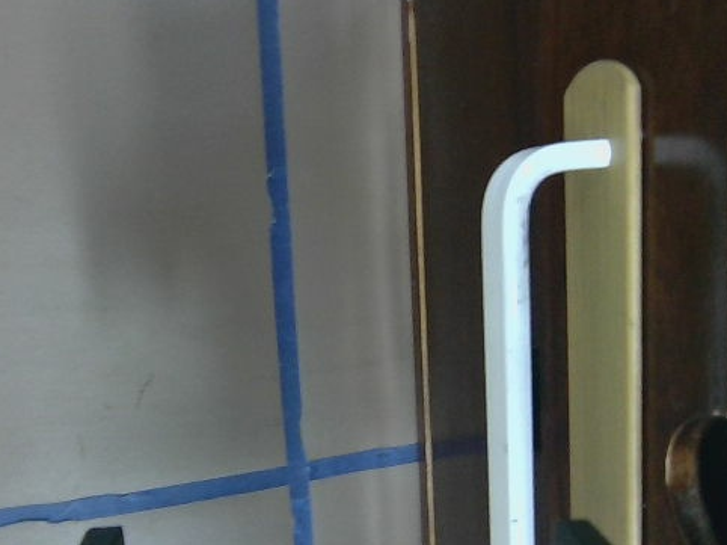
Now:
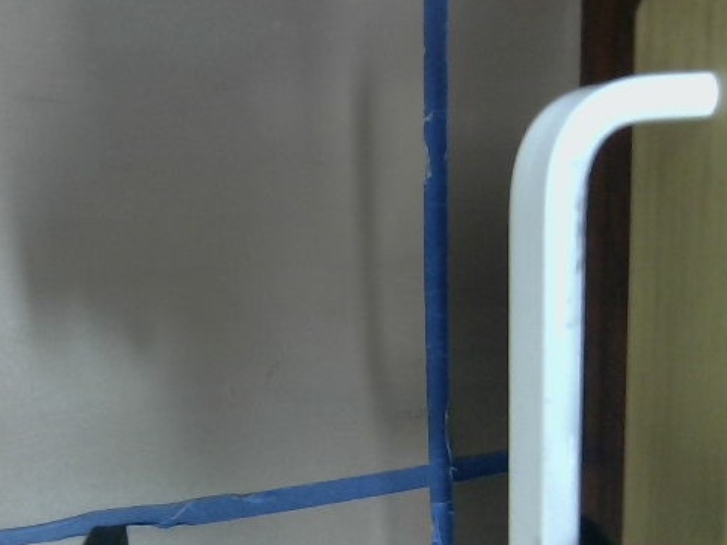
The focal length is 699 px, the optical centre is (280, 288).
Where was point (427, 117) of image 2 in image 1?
[270, 173]
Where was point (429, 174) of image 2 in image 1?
[274, 220]
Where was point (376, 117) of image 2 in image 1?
[224, 176]
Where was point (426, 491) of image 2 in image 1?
[286, 489]
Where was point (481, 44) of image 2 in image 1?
[313, 113]
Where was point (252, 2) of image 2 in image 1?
[113, 88]
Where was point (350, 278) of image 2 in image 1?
[209, 310]
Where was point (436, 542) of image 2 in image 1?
[297, 533]
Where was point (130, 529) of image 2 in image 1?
[23, 524]
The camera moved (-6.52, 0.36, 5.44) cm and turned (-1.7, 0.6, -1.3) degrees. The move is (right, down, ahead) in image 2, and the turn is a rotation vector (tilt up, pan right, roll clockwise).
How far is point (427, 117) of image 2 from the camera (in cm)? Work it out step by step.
In image 1: (270, 173)
Lens distortion: small
Corrected for the turn = (270, 173) rotated by (1.7, -0.6, 1.3) degrees = (265, 151)
Parallax in x = 265 - 427 = -162 px
Pixels from centre = 265 - 280 = -15 px
Depth = (focal length * move right - pixels from centre * move ahead) / parallax = (699 * (-6.52) - (-15) * 5.44) / (-162) = (-4557.48 - (-81.6)) / (-162) = -4475.88 / (-162) = 27.6 cm
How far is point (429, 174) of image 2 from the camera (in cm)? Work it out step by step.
In image 1: (274, 220)
Lens distortion: small
Corrected for the turn = (274, 220) rotated by (1.7, -0.6, 1.3) degrees = (268, 199)
Parallax in x = 268 - 429 = -161 px
Pixels from centre = 268 - 280 = -12 px
Depth = (focal length * move right - pixels from centre * move ahead) / parallax = (699 * (-6.52) - (-12) * 5.44) / (-161) = (-4557.48 - (-65.28)) / (-161) = -4492.2 / (-161) = 27.9 cm
